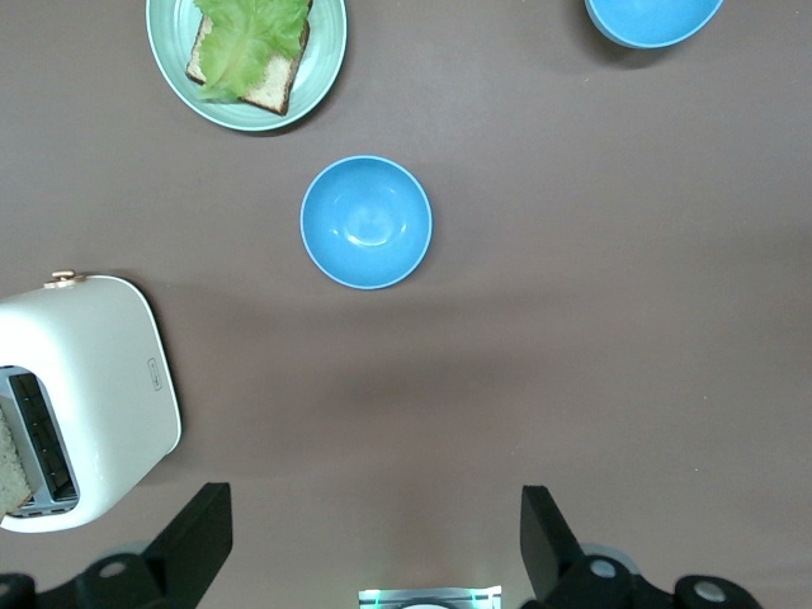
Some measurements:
Query: How much distance separates the camera from the bowl seen at x=364, y=208 in cm? Round it. Reply in plain English.
Result: The distance from the camera to the bowl seen at x=364, y=208 is 53 cm.
Query: narrower than 6 cm, the bowl seen at x=364, y=208? Yes or no?
Result: No.
